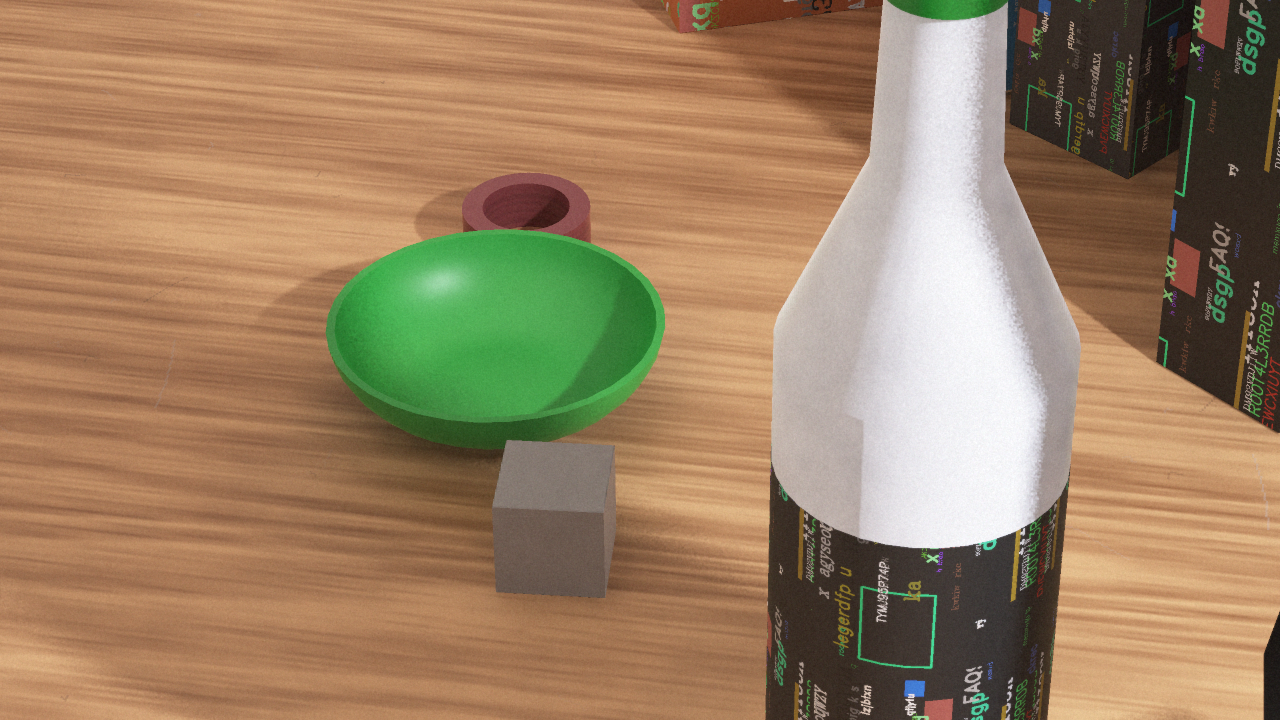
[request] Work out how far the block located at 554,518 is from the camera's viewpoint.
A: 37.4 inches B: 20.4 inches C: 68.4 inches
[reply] A
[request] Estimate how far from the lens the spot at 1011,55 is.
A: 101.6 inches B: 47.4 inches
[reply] B
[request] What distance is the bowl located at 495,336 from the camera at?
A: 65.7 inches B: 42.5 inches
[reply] B
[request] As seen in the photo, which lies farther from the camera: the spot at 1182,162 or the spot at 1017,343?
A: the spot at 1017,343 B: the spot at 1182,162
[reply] B
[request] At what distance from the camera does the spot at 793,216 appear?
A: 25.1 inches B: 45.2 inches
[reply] B
